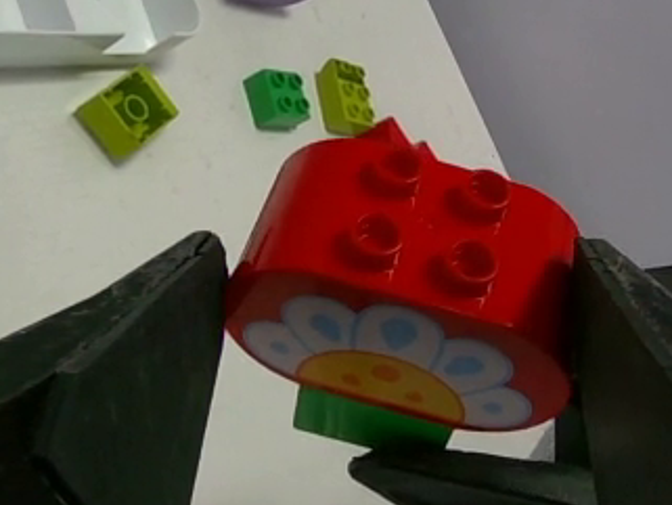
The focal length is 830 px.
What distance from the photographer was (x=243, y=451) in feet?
1.408

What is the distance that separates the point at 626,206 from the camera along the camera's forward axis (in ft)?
2.499

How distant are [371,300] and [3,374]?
5.8 centimetres

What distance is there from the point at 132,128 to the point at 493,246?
31.3 centimetres

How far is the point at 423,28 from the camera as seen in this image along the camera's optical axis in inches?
28.47

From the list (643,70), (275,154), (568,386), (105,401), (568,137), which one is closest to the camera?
(105,401)

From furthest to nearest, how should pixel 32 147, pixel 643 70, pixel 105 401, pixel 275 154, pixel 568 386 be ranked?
pixel 643 70 > pixel 275 154 > pixel 32 147 > pixel 568 386 > pixel 105 401

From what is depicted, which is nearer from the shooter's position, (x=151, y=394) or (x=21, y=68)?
(x=151, y=394)

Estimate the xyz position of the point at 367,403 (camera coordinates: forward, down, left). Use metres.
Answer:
(0.163, 0.029, -0.007)

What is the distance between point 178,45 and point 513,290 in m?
0.387

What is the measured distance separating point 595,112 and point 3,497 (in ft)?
2.438

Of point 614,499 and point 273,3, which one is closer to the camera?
point 614,499

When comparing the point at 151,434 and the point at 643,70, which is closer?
the point at 151,434

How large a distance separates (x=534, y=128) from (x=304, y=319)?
688mm

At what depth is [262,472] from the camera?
0.433 m

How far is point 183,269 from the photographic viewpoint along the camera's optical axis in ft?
0.416

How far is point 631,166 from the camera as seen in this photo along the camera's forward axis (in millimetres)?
749

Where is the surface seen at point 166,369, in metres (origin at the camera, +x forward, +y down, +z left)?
(0.119, 0.016, 0.023)

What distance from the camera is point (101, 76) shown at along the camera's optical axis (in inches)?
16.81

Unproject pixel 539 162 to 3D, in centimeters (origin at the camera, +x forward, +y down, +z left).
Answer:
(79.5, -8.9, -20.2)

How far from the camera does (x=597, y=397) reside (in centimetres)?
12.3

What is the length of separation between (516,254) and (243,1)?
0.441m

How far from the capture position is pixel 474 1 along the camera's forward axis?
30.76 inches
